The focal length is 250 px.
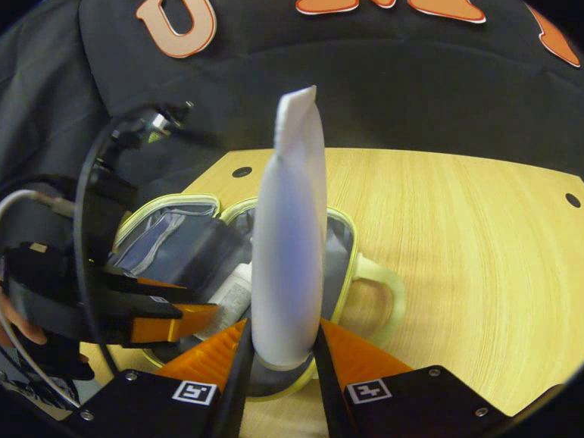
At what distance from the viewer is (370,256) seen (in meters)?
0.344

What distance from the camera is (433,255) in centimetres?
31.8

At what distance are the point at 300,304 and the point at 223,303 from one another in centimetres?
19.1

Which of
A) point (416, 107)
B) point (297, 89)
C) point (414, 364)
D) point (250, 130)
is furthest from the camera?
point (250, 130)

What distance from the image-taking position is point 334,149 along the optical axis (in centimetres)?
60.1

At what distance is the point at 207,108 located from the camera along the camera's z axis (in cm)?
57.3

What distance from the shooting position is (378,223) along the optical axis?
0.390 metres

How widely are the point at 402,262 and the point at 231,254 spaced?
25.9cm

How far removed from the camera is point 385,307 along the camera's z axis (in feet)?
0.910

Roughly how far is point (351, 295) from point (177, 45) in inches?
27.59

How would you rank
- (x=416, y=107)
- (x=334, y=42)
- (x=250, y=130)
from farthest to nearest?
(x=250, y=130), (x=416, y=107), (x=334, y=42)

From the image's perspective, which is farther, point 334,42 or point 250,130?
point 250,130

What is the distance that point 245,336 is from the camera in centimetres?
11.5

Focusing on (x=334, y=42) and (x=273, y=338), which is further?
(x=334, y=42)

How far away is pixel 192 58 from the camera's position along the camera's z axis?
0.437 m

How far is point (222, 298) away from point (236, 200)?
30.5 cm

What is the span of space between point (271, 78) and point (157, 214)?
41.4cm

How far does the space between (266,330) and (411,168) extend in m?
0.506

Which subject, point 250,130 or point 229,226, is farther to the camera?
point 250,130

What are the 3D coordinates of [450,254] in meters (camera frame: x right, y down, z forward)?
(0.242, 0.060, 0.311)

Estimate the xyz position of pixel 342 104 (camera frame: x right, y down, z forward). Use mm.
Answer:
(114, -283, 471)

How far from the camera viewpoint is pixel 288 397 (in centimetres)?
20.9

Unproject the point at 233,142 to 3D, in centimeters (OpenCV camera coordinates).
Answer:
(-16.8, -25.4, 66.3)
